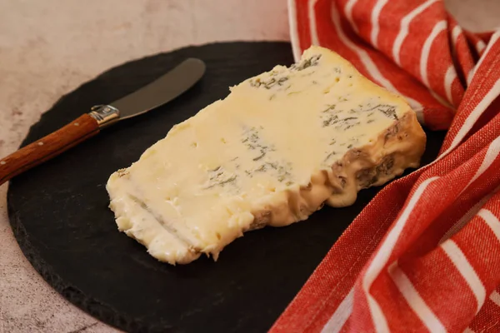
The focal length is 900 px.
How wide do my fingers need to spread to hold the metal ferrule on handle in mm? No need to be exact. -> approximately 12 mm
In the actual world, the metal ferrule on handle at pixel column 104, row 115 is how far from the blue cheese at pixel column 267, row 159 in mm? No need to be exact. -> approximately 103 mm
Quick one: depth of the metal ferrule on handle in mm? No need to be exact. -> approximately 480 mm
Longest visible extent of the blue cheese in mm? No need to be exact. -> approximately 150 mm
